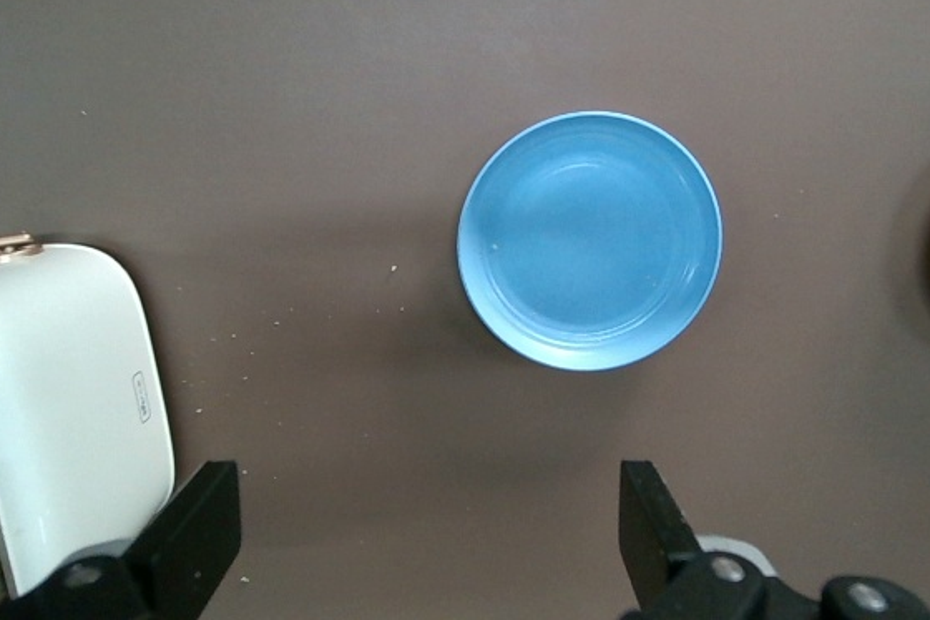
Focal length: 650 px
Q: Does the blue plate at pixel (590, 240) fit in 20 inches of space side to side? Reply YES or NO.
A: YES
Q: If you measured from the camera, would the blue plate at pixel (590, 240) or the toaster at pixel (53, 389) be closer? Tell me briefly.
A: That's the toaster.
